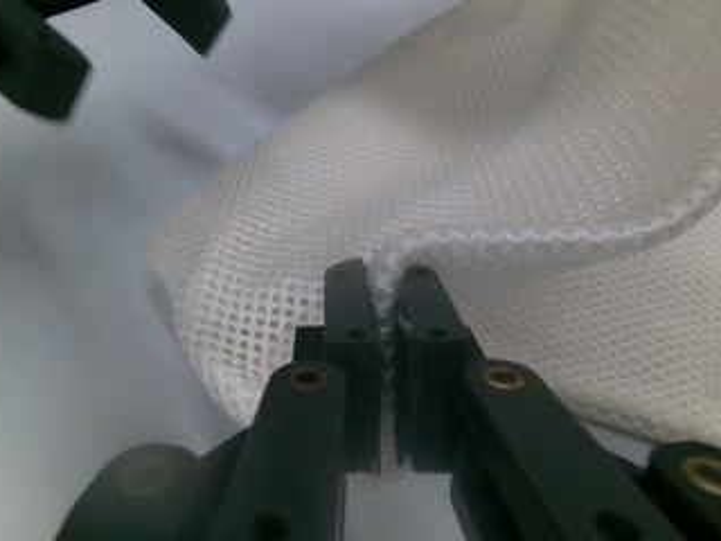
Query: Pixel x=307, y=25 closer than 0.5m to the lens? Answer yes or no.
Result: yes
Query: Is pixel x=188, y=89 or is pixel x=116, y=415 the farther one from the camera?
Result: pixel x=188, y=89
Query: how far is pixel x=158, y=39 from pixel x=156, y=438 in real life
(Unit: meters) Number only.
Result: 0.300
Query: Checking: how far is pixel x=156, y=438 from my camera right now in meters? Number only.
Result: 0.168
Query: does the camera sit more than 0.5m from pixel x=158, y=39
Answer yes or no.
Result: no
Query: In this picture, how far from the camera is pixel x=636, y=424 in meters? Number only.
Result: 0.157
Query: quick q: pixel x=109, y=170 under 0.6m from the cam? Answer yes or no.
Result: yes
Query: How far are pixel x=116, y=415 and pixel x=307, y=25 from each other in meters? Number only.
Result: 0.280
